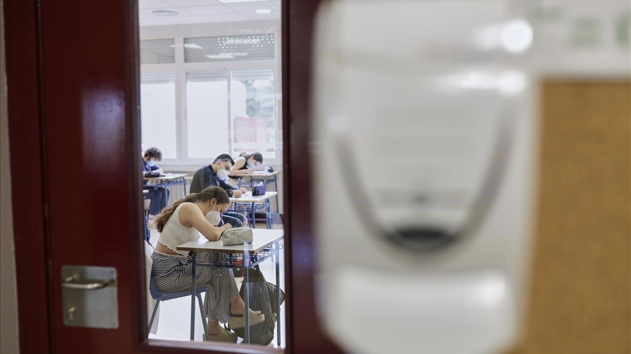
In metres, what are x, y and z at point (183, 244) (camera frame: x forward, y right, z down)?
(2.76, -0.74, 0.38)

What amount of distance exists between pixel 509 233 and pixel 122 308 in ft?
2.42

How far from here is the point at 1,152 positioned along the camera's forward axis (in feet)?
2.94

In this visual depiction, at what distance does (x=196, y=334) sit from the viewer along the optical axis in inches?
113

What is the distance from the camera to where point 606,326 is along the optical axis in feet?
2.08

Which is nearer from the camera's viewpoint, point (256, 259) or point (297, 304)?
point (297, 304)

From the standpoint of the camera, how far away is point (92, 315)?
2.92ft

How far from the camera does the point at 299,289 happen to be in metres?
0.80

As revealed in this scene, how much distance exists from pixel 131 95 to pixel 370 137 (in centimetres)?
64

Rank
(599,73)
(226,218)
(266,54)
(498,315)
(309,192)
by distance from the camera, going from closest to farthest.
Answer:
1. (498,315)
2. (599,73)
3. (309,192)
4. (226,218)
5. (266,54)

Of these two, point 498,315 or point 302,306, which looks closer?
point 498,315

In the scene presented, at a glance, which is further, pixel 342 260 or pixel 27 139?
pixel 27 139

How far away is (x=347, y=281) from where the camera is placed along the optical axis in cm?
36

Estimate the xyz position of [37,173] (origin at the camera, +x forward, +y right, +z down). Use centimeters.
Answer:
(89, -50, -1)

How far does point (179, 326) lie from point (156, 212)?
2.41m

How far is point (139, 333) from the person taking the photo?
878mm

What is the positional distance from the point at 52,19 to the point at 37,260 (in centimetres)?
44

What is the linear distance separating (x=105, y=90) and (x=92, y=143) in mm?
97

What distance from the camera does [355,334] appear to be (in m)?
0.35

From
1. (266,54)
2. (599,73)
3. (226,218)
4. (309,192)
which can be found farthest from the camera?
(266,54)

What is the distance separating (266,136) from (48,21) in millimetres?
5331

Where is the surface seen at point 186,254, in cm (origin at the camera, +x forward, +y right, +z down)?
(281, -73, 44)

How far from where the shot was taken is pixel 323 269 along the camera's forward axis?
40 cm
